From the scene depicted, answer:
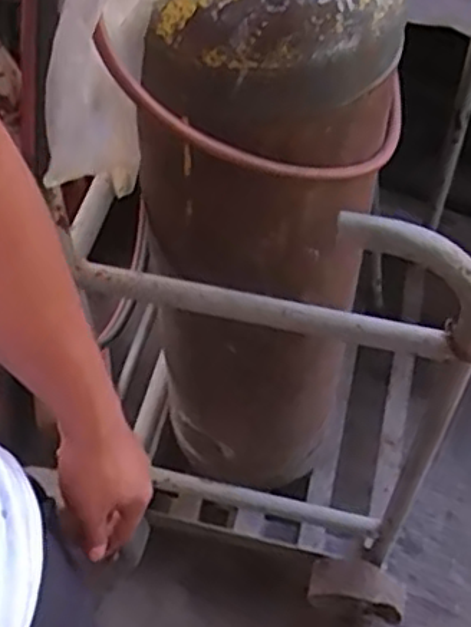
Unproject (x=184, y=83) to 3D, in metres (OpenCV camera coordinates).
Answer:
(-0.042, -0.190, 0.659)

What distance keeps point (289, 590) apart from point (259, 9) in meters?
0.935

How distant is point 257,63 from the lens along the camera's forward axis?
60.6 centimetres

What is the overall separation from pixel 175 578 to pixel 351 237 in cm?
81.6

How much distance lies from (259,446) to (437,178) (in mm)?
550

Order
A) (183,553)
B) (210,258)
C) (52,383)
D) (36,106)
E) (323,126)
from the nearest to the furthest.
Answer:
(52,383) → (36,106) → (323,126) → (210,258) → (183,553)

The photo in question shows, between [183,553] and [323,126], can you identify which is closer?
[323,126]

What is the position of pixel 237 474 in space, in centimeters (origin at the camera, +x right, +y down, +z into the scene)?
(0.3, 23.0, 118.3)

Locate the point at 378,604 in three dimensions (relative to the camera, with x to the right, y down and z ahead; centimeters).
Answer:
(20.1, 40.9, 117.3)

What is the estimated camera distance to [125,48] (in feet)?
2.016

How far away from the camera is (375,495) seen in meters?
1.288

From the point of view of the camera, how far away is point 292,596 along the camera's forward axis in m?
1.264

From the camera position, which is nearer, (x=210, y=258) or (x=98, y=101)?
(x=98, y=101)

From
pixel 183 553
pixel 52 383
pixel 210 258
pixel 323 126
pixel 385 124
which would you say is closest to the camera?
pixel 52 383

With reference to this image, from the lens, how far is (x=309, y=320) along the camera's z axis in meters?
0.738

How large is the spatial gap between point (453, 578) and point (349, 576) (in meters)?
0.213

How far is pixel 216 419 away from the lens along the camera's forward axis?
1114 millimetres

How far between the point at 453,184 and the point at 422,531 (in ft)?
1.890

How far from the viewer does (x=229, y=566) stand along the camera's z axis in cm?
129.5

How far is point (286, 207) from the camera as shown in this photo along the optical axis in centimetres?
73.4

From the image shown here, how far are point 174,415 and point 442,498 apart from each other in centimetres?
47.1

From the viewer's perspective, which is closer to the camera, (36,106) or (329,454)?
(36,106)

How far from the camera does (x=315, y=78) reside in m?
0.627
